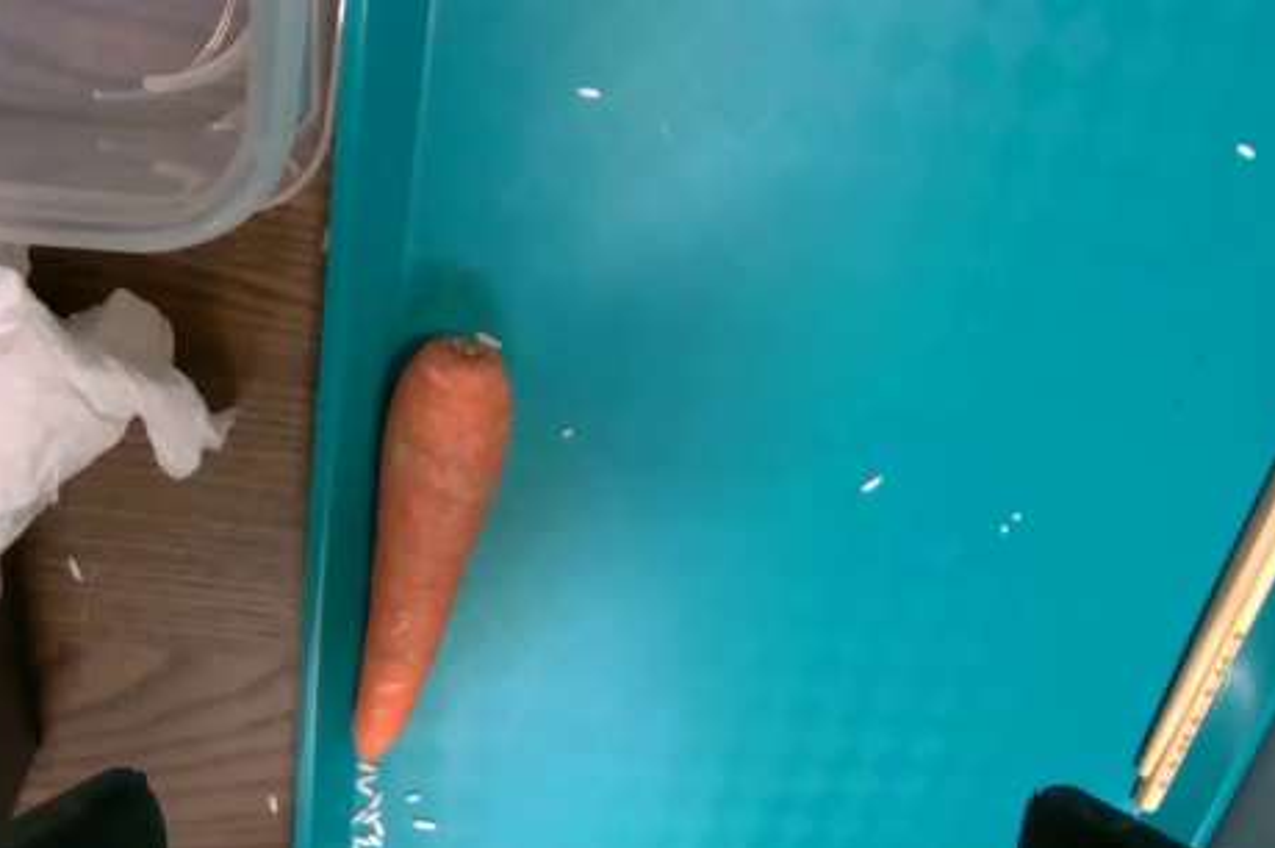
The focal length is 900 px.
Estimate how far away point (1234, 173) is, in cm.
23.0
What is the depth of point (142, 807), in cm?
9.3
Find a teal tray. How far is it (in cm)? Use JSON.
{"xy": [907, 261], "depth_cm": 23.1}
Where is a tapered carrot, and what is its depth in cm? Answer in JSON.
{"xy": [453, 417], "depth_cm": 20.7}
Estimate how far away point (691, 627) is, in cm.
26.7
